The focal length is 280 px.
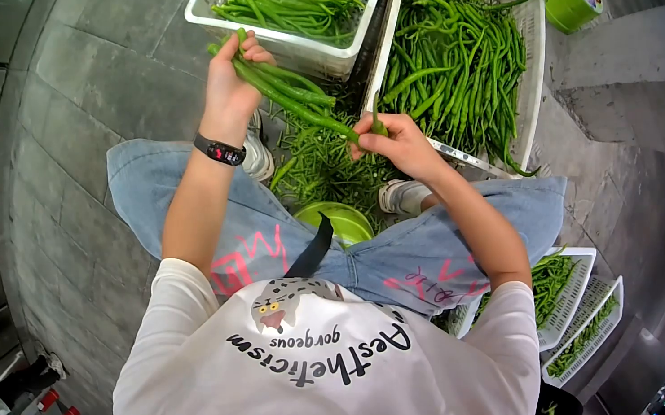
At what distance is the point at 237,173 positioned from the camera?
15.99 inches

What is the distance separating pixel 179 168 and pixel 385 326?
334mm

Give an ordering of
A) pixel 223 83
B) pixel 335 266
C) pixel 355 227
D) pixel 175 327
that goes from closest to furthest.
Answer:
pixel 175 327
pixel 223 83
pixel 335 266
pixel 355 227

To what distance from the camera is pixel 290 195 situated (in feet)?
2.604

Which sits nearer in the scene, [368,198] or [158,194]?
[158,194]

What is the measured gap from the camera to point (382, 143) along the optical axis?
0.287 meters

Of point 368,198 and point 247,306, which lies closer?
point 247,306

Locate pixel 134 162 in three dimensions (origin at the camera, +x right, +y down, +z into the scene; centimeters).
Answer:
(-26.0, -5.8, 29.2)

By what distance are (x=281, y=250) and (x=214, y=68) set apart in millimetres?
278

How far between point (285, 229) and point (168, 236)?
0.178 m

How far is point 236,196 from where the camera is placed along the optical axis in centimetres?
40.3

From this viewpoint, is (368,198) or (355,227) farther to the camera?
(368,198)

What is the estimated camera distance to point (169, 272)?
29.1 centimetres

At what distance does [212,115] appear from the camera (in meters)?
0.271

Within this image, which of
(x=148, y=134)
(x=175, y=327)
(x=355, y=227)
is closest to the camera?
(x=175, y=327)

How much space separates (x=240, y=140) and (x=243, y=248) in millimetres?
173

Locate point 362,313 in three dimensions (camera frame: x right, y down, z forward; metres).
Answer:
(0.035, 0.118, 0.292)

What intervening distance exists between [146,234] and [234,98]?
0.235 meters

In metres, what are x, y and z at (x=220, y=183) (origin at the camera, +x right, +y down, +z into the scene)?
(-0.130, -0.028, 0.301)

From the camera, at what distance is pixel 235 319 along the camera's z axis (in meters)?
0.295

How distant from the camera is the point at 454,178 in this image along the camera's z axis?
0.314 metres

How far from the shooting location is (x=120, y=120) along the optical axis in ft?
2.407

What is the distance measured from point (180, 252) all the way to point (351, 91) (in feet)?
2.062
